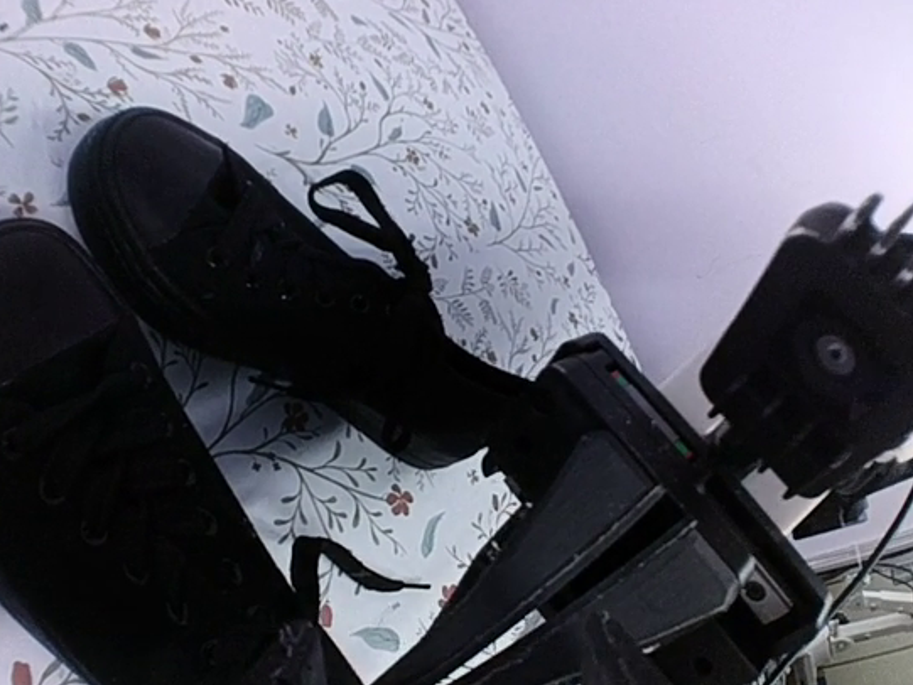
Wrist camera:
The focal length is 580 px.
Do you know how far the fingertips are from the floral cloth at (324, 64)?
396 mm
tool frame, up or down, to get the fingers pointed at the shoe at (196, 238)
up
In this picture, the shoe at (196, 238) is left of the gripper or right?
left
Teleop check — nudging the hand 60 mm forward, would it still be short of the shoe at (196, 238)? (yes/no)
yes
